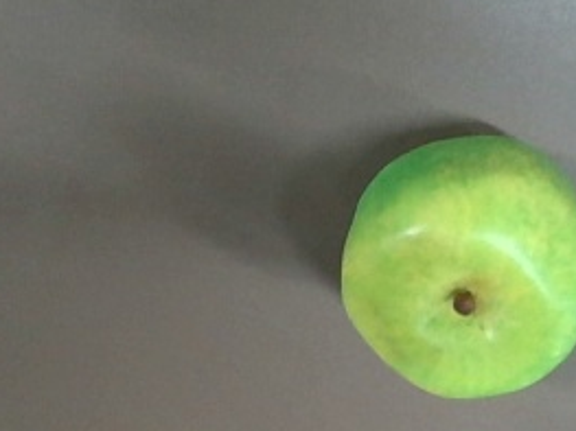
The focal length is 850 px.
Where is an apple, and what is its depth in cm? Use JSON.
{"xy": [474, 252], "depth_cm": 23.1}
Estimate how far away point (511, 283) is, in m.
0.232
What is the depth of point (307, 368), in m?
0.331
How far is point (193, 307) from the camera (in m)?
0.330
